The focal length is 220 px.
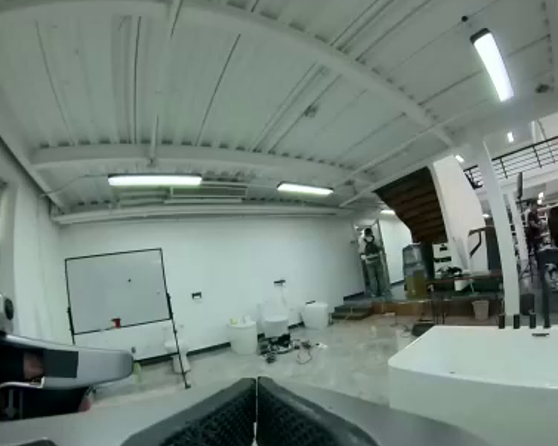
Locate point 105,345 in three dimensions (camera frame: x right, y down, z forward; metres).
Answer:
(-2.682, 1.810, 2.525)

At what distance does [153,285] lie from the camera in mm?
2443

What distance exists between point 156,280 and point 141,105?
1.988 m

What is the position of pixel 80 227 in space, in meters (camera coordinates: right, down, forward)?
(-3.314, -0.064, 2.986)

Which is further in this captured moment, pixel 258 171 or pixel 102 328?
pixel 258 171

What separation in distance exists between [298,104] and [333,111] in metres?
0.500

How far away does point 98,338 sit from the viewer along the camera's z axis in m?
2.489

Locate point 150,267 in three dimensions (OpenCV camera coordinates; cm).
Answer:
(-160.8, 51.4, 249.1)

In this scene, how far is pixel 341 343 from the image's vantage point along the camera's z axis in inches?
123.01

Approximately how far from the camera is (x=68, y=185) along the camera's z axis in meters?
2.577

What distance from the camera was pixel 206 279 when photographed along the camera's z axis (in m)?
3.848

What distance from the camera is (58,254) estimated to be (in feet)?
8.612

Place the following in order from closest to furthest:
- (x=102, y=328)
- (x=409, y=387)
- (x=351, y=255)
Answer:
(x=409, y=387)
(x=102, y=328)
(x=351, y=255)

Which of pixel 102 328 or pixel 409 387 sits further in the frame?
pixel 102 328

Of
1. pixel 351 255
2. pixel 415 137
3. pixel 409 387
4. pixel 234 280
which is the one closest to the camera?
pixel 409 387

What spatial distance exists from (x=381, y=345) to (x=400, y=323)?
1.135m

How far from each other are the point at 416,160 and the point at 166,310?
5093 millimetres

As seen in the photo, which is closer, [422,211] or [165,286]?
[165,286]

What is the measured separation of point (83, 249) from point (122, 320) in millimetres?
1749

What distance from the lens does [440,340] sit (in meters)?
1.210

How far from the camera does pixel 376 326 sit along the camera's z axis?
363.8cm

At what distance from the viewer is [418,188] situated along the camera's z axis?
483.0 centimetres

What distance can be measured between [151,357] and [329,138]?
173.58 inches
